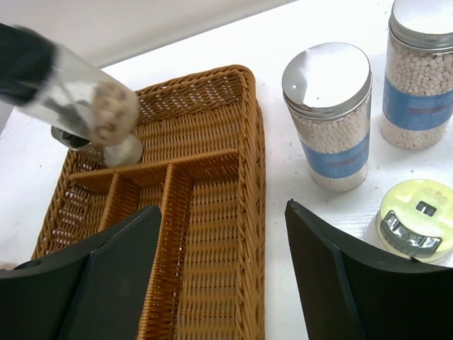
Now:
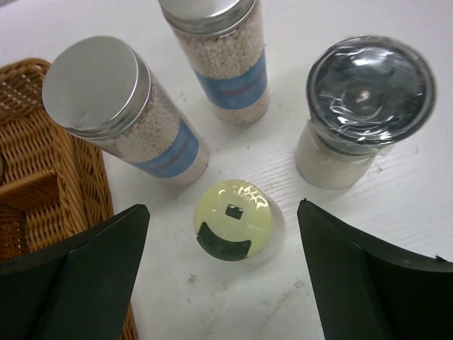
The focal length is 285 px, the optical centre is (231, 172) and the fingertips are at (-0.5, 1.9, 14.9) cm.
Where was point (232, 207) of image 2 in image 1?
[424, 204]
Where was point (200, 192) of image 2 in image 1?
[354, 201]
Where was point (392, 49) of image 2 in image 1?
out of view
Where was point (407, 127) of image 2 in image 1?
out of view
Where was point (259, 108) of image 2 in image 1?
[436, 135]
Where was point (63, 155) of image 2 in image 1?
[249, 139]
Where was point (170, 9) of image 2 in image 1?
[401, 23]
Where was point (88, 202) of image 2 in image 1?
[254, 183]
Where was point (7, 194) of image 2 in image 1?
[195, 161]
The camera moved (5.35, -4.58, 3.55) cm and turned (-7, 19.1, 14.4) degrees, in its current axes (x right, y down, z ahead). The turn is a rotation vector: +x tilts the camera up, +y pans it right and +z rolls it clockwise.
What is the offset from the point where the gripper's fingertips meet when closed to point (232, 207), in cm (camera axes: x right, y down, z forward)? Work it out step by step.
Same point in image 1: (424, 204)
Lens distortion: small
Corrected for the turn = (424, 204) rotated by (7, -19.1, -14.4) degrees = (306, 136)
Shift in x = 306 − 232 = 74 px
Pixels from centre = 306 − 231 = 75 px
Depth = (focal length × move right − pixels from centre × move ahead) / shift = (285 × 5.35 − 75 × 3.55) / 74 = (1524.75 − 266.25) / 74 = 1258.5 / 74 = 17.0 cm
Right of the camera = (x − centre x) × depth / focal length = (232 − 231) × 17.0 / 285 = 0.1 cm
Down from the camera = (y − centre y) × depth / focal length = (207 − 172) × 17.0 / 285 = 2.1 cm
From the fingertips = (right, down, depth) − fingertips = (0.1, 2.1, 17.0) − (-0.5, 1.9, 14.9) = (0.6, 0.2, 2.1) cm
Would closing now pinch that exact spot? maybe
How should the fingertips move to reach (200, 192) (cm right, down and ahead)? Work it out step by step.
Same point in image 1: (354, 201)
Lens distortion: small
Corrected for the turn = (354, 201) rotated by (7, -19.1, -14.4) degrees = (252, 148)
Shift in x = 252 − 200 = 52 px
Pixels from centre = 252 − 231 = 21 px
Depth = (focal length × move right − pixels from centre × move ahead) / shift = (285 × 5.35 − 21 × 3.55) / 52 = (1524.75 − 74.55) / 52 = 1450.2 / 52 = 27.9 cm
Right of the camera = (x − centre x) × depth / focal length = (200 − 231) × 27.9 / 285 = -3.0 cm
Down from the camera = (y − centre y) × depth / focal length = (192 − 172) × 27.9 / 285 = 2.0 cm
From the fingertips = (right, down, depth) − fingertips = (-3.0, 2.0, 27.9) − (-0.5, 1.9, 14.9) = (-2.5, 0.1, 13.0) cm
Would closing now pinch that exact spot? no
